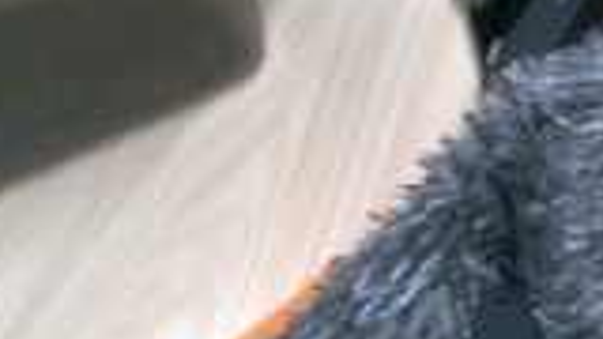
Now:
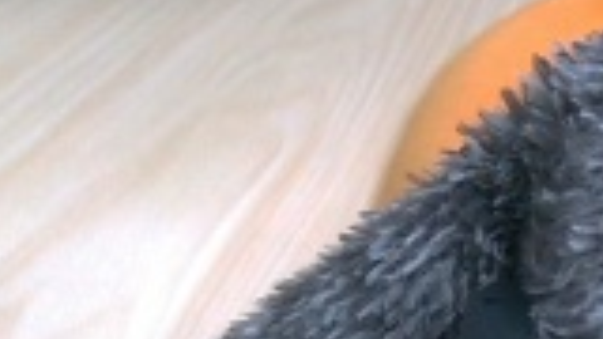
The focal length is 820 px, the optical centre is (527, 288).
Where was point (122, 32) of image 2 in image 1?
[16, 273]
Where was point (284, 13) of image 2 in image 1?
[167, 208]
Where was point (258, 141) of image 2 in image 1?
out of view
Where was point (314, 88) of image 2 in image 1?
[200, 285]
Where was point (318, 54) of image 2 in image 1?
[202, 245]
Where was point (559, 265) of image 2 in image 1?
moved
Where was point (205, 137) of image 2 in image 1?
out of view
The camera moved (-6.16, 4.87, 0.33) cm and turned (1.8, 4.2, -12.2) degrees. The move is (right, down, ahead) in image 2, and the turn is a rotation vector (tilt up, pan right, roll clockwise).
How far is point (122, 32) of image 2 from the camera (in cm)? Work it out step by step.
Match in image 1: (16, 273)
Lens distortion: small
Corrected for the turn = (16, 273) rotated by (-1.8, -4.2, 12.2) degrees = (-57, 179)
Disparity in x = -57 - 122 = -179 px
Pixels from centre = -57 - 527 = -584 px
Depth = (focal length × move right - pixels from centre × move ahead) / disparity = (820 × (-6.16) - (-584) × 0.33) / (-179) = (-5051.2 - (-192.72)) / (-179) = -4858.48 / (-179) = 27.1 cm
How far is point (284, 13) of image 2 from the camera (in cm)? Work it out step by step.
Match in image 1: (167, 208)
Lens distortion: small
Corrected for the turn = (167, 208) rotated by (-1.8, -4.2, 12.2) degrees = (118, 148)
Disparity in x = 118 - 284 = -166 px
Pixels from centre = 118 - 527 = -409 px
Depth = (focal length × move right - pixels from centre × move ahead) / disparity = (820 × (-6.16) - (-409) × 0.33) / (-166) = (-5051.2 - (-134.97)) / (-166) = -4916.23 / (-166) = 29.6 cm
